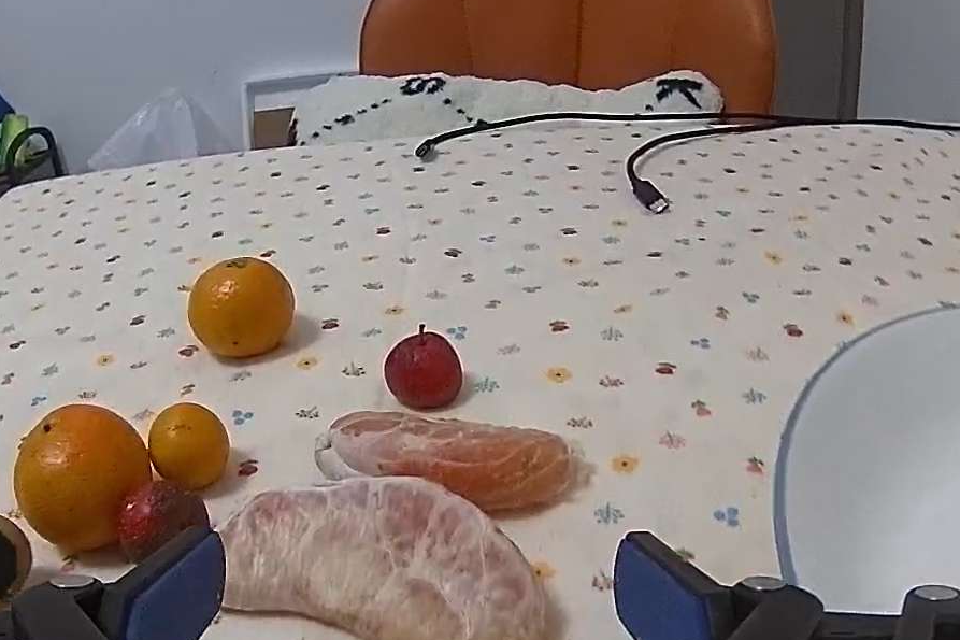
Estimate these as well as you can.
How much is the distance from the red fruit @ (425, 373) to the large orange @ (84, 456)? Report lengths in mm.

Just about 108 millimetres.

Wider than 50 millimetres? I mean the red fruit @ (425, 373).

no

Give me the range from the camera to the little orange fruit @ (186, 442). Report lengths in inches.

Roughly 9.0 inches from the viewpoint.

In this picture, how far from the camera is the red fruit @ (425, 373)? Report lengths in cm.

Looks like 25.5 centimetres.

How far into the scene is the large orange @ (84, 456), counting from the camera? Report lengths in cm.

It's roughly 20.5 centimetres from the lens.

